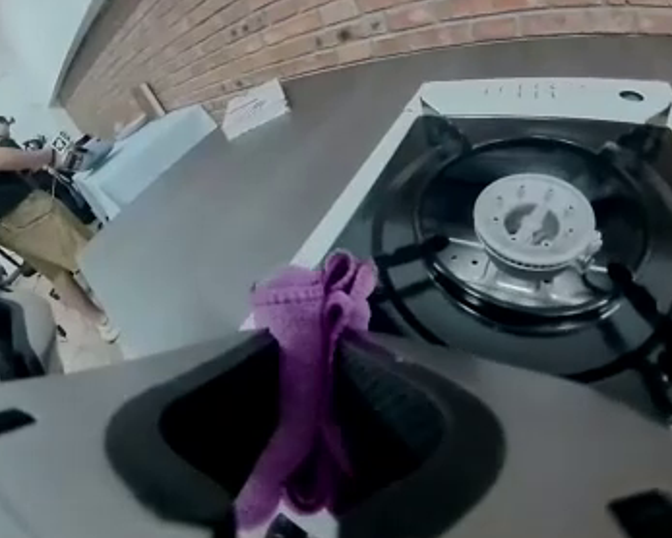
How far away from the viewer does the purple cloth at (310, 337) sit? Answer in a sentence.
Answer: The purple cloth at (310, 337) sits 104 mm from the camera.
